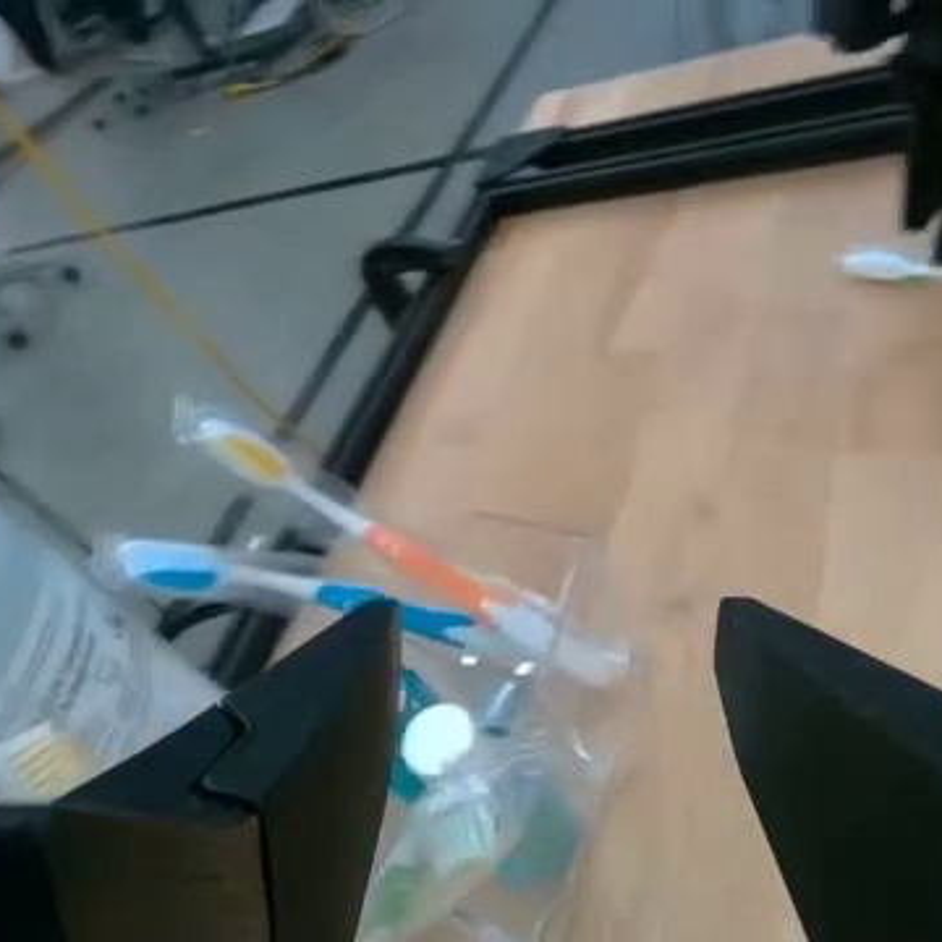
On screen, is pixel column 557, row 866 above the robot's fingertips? No.
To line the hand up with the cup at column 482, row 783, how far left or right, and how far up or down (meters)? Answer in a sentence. That's 0.009 m left and 0.056 m down.
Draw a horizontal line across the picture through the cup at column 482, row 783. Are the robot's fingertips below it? No.
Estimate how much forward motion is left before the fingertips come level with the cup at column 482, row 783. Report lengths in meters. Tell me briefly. Close to 0.038 m.
